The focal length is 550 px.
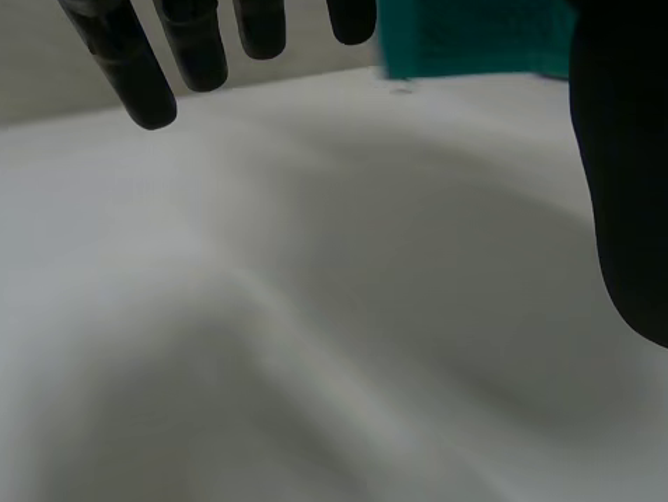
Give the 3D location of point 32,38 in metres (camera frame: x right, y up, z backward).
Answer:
(-0.303, 0.214, -0.569)

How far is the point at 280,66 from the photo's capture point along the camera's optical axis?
0.728 m

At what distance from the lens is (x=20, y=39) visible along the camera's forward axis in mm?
564

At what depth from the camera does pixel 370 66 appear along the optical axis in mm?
794

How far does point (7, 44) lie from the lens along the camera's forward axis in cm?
56.1

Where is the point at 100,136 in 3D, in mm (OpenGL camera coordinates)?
(-219, 107, -528)

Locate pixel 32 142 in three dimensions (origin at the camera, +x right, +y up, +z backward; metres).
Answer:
(-0.279, 0.101, -0.525)

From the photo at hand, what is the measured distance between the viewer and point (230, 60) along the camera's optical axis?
2.270ft

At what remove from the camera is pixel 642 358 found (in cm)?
25.0

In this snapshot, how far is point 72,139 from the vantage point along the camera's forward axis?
1.716 feet

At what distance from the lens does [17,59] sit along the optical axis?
1.875 ft

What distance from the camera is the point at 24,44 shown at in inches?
22.35
